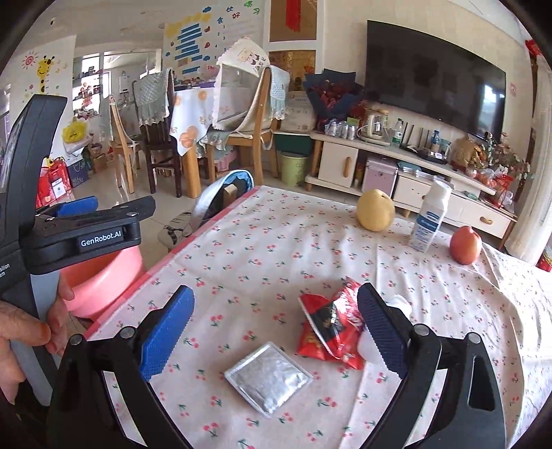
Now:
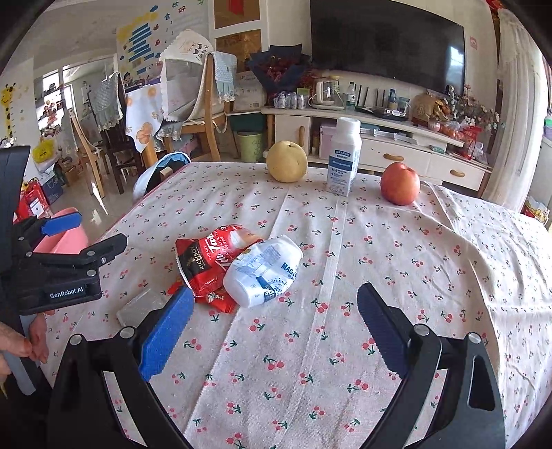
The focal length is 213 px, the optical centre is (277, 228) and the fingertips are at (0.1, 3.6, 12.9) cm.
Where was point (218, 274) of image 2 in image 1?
[353, 334]
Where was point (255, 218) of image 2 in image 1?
[358, 270]
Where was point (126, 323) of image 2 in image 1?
[246, 389]
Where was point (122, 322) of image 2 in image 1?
[238, 386]
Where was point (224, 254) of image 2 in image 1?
[352, 312]
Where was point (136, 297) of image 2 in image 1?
[250, 355]
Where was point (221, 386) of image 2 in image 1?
[357, 434]
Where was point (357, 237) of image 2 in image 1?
[440, 295]
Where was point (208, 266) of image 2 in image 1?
[343, 326]
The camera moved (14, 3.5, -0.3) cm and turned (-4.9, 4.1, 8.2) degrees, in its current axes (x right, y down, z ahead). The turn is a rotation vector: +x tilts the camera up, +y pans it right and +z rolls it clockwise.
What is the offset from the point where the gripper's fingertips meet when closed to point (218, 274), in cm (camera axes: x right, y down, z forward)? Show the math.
Same point in image 1: (353, 334)
Lens distortion: too large to triangulate
Estimated depth ≈ 21.0 cm
Right of the camera ≈ -6.0 cm
Down from the camera ≈ 4.7 cm
From the fingertips = (right, down, depth) - fingertips = (-6.0, 4.7, 21.0) - (0.1, 3.6, 12.9) = (-6.1, 1.1, 8.1) cm
Between the fingers? no
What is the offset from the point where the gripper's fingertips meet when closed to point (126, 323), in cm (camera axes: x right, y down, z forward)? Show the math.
Same point in image 1: (246, 389)
Lens distortion: too large to triangulate
Estimated depth ≈ 16.9 cm
Right of the camera ≈ -16.3 cm
Down from the camera ≈ 10.2 cm
From the fingertips = (right, down, depth) - fingertips = (-16.3, 10.2, 16.9) - (0.1, 3.6, 12.9) = (-16.4, 6.6, 4.0) cm
Between the fingers? no
